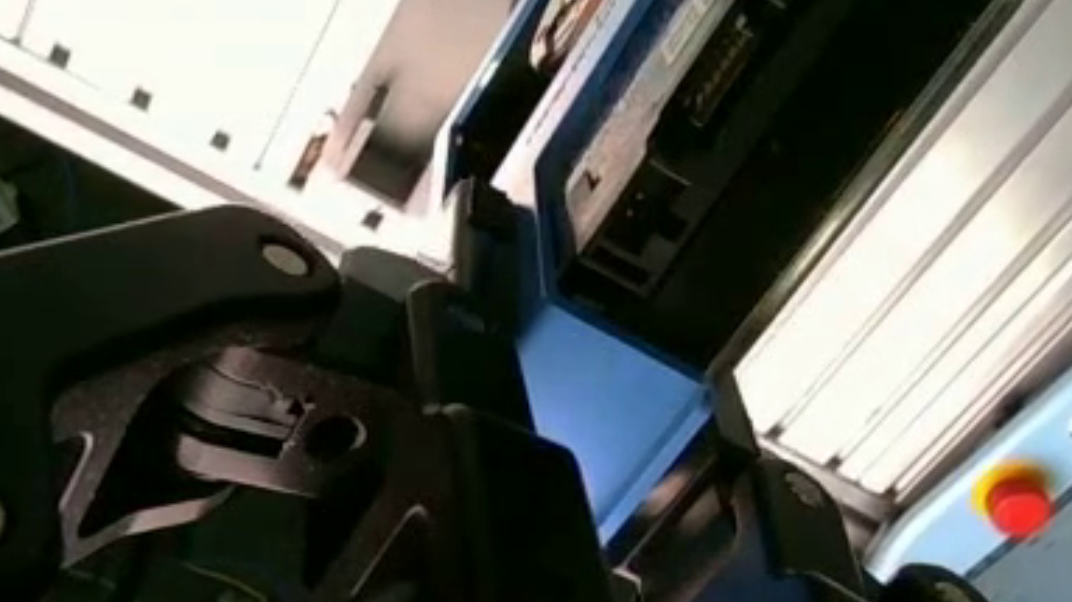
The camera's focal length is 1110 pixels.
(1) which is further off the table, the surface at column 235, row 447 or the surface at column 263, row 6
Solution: The surface at column 235, row 447
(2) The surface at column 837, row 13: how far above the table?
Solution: 36.3cm
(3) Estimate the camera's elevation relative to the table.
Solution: 49.1cm
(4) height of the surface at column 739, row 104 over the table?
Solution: 36.2cm
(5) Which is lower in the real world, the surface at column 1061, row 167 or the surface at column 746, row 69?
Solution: The surface at column 1061, row 167
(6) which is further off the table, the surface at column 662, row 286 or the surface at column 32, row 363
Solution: The surface at column 32, row 363
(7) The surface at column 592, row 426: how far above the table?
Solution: 37.6cm
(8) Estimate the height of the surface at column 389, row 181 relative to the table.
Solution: 3.2cm
